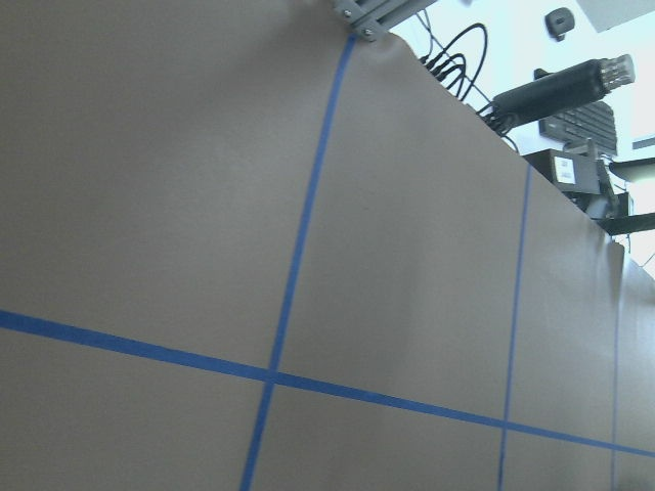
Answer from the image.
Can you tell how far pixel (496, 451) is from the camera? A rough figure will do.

68 cm, roughly.

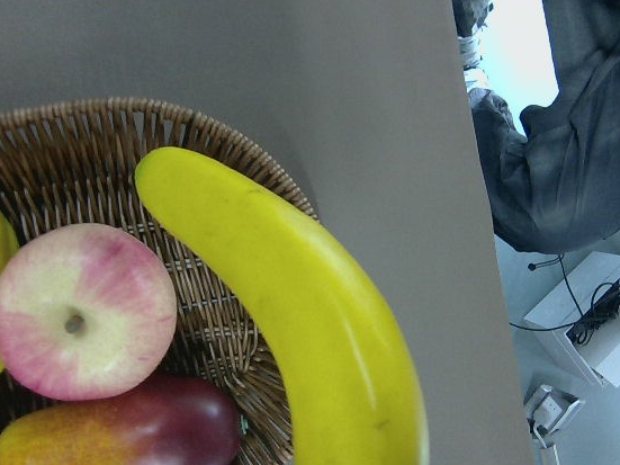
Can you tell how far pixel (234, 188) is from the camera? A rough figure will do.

17 cm, roughly.

